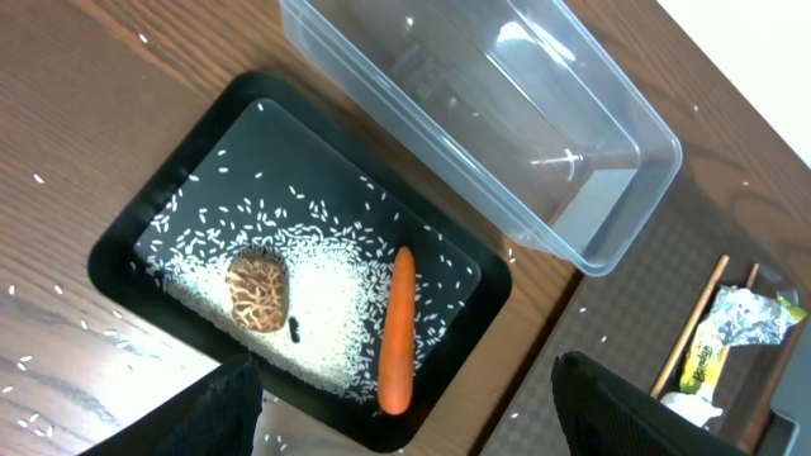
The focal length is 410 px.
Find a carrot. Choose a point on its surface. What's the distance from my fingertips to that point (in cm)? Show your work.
Where the fingertips would meet: at (404, 374), depth ~ 9.5 cm
Carrot: at (395, 378), depth ~ 34.1 cm
Forward = object depth - fingertip depth = 34.1 - 9.5 = 24.6 cm
Right of the fingertips ~ -0.9 cm
Down from the fingertips ~ 9.0 cm
Straight-line distance = sqrt(forward**2 + right**2 + down**2) = sqrt(24.6**2 + (-0.9)**2 + 9.0**2) = 26.2 cm
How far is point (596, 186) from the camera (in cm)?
38.2
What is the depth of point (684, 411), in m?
0.445
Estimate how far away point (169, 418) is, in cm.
6.4
